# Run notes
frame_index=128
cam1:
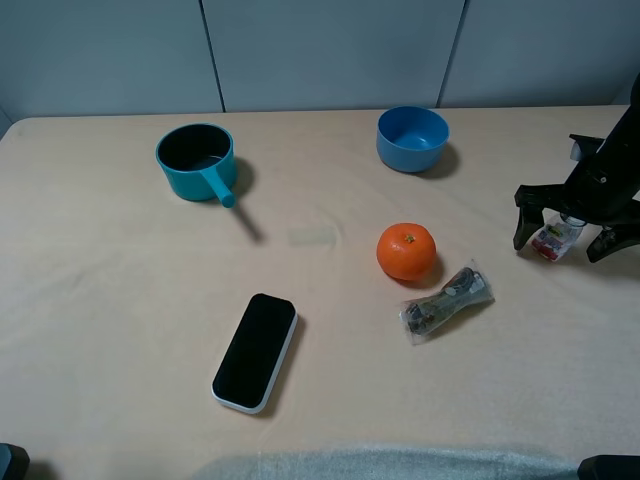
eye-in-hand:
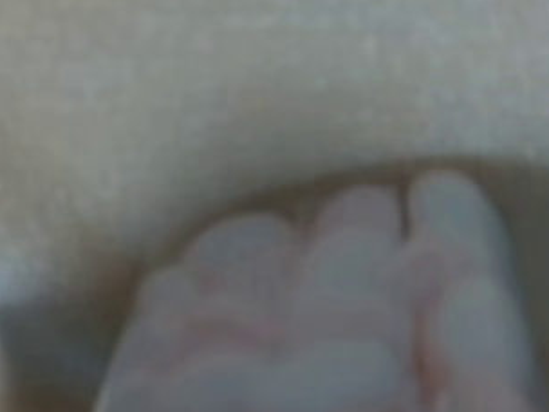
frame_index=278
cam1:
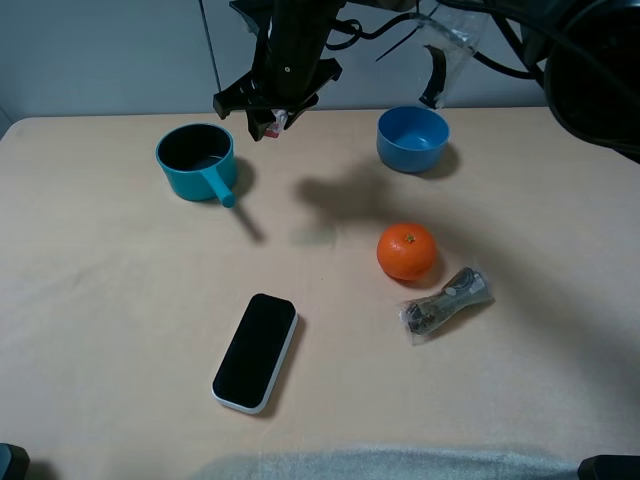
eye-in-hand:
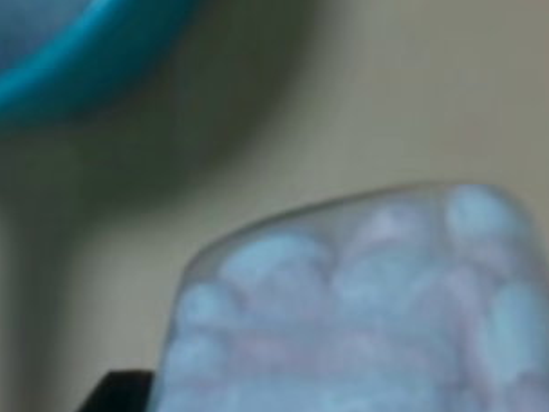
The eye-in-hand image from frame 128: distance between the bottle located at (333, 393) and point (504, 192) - 3.8 cm
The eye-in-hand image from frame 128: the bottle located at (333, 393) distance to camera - 9.5 cm
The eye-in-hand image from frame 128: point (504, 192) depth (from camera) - 12.1 cm
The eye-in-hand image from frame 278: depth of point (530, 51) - 22.4 cm
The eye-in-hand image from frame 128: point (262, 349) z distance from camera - 10.1 cm
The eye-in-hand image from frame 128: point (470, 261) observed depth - 10.6 cm
